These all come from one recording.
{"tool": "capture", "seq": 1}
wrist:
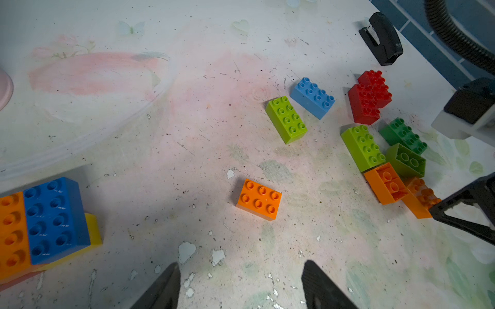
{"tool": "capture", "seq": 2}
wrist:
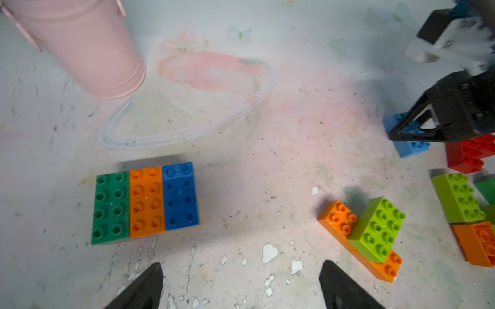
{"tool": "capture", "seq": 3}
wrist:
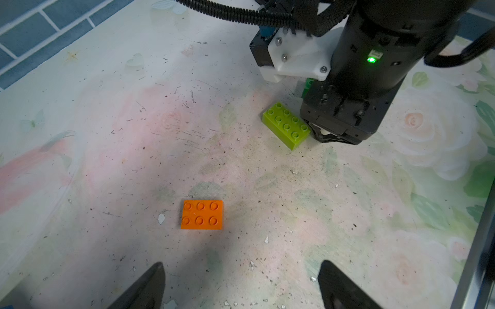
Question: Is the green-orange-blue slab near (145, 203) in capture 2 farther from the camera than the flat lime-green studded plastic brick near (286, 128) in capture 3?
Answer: no

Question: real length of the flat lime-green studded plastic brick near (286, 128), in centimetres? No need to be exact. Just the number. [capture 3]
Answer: 6

